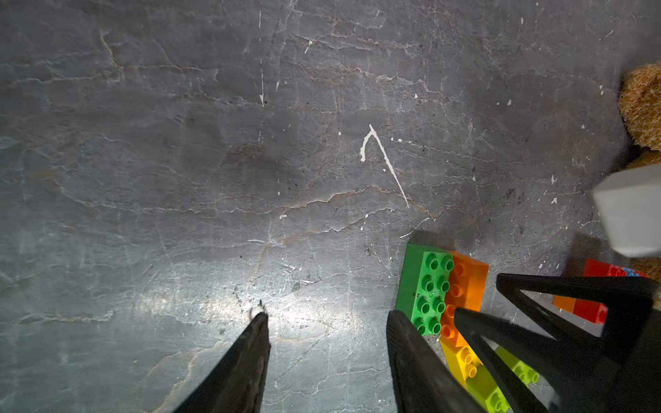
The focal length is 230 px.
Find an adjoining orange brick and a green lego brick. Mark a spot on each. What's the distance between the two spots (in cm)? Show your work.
Adjoining orange brick: at (469, 274), depth ≈ 17.7 cm
Green lego brick: at (428, 261), depth ≈ 17.4 cm
Gap across the image ≈ 3.5 cm
Depth gap = 17.7 − 17.4 = 0.3 cm
Straight-line distance = √(gap across the image² + depth gap²) = √(3.5² + 0.3²) = 3.5 cm
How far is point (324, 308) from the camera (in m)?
0.169
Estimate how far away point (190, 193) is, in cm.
12.9
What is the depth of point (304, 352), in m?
0.167
